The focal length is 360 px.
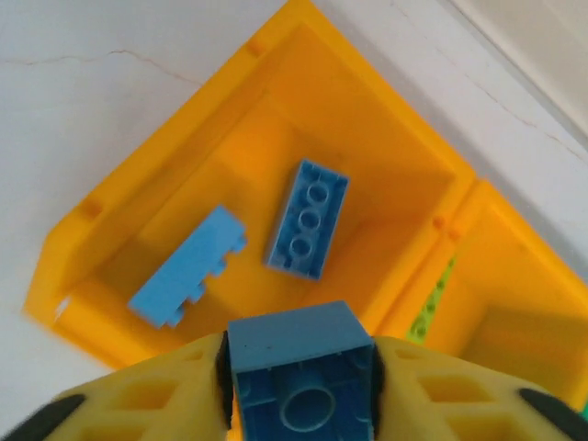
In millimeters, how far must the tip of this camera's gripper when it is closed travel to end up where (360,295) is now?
76

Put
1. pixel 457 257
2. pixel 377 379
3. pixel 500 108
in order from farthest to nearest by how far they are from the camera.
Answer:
pixel 500 108 → pixel 457 257 → pixel 377 379

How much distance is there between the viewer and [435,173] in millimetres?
175

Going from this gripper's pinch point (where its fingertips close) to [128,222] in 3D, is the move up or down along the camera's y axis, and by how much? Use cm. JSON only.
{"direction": "up", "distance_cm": 3.4}

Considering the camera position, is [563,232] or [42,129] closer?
[42,129]

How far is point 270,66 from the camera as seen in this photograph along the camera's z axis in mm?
172

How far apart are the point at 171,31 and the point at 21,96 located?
0.088 metres

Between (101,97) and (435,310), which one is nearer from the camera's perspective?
(101,97)

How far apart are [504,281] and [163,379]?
0.214 metres

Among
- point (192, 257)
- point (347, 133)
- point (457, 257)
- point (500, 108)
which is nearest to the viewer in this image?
point (192, 257)

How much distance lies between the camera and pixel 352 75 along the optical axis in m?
0.162

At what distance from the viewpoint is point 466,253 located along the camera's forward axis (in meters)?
0.222

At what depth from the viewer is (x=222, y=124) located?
0.179 metres

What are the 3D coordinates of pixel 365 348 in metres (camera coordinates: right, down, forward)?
(0.016, 0.030, 0.083)

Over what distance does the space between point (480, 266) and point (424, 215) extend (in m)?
0.083

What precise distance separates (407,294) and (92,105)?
0.191 m

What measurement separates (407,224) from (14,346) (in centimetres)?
20.5

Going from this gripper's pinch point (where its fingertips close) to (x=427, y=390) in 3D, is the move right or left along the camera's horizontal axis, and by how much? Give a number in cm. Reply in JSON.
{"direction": "right", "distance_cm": 2.4}

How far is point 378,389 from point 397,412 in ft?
0.042

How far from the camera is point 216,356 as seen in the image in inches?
3.05

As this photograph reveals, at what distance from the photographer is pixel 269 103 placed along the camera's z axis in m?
0.220

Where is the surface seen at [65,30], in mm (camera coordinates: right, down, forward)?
(-126, -104, 197)

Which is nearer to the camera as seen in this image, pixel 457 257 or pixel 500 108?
pixel 457 257

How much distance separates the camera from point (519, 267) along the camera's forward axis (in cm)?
19.9

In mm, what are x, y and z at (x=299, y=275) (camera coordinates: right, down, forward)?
(3, 30, 200)

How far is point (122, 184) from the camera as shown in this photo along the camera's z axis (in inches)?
4.99

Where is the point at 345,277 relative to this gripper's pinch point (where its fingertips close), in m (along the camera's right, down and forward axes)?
(0.026, -0.004, 0.099)
